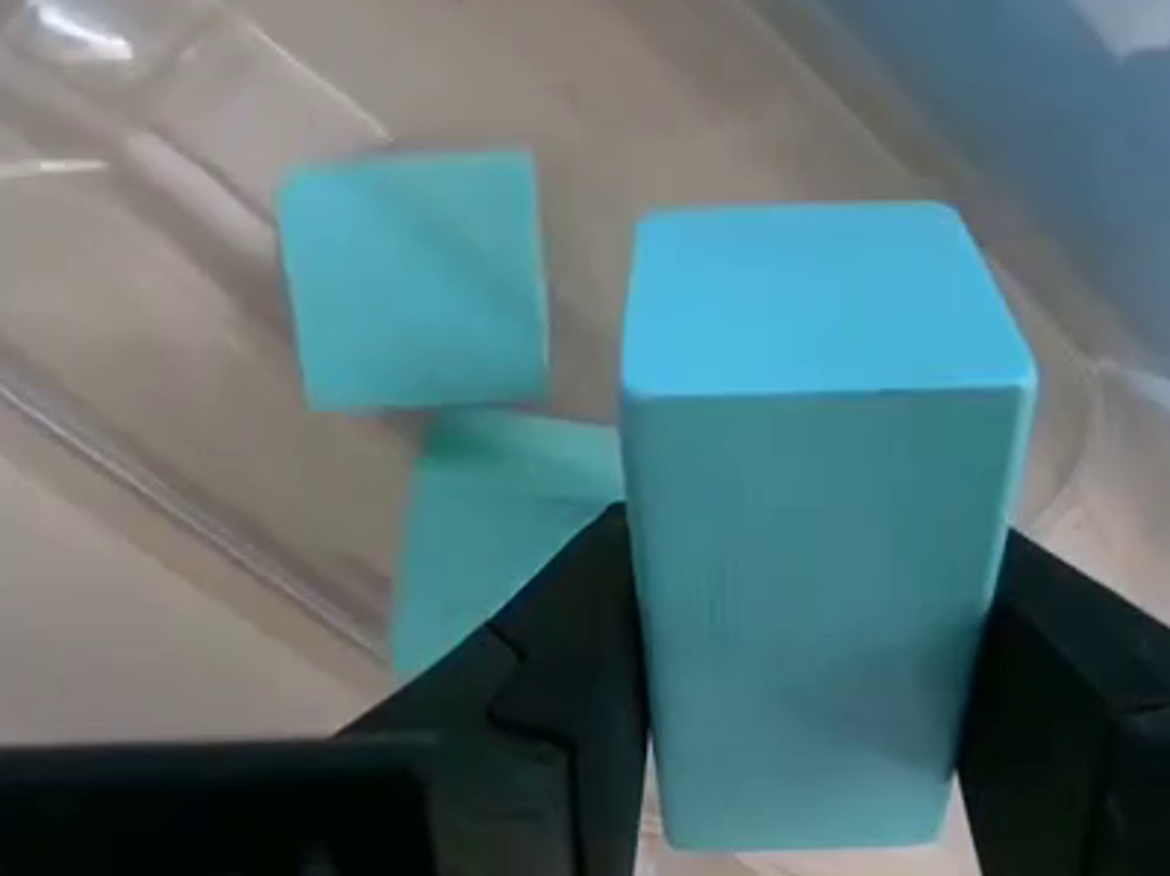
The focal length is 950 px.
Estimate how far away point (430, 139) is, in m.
0.15
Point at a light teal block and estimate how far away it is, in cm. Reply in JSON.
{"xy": [404, 227], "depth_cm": 11.4}
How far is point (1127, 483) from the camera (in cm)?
18.1
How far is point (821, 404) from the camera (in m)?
0.07
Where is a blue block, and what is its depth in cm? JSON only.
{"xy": [830, 365], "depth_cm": 7.1}
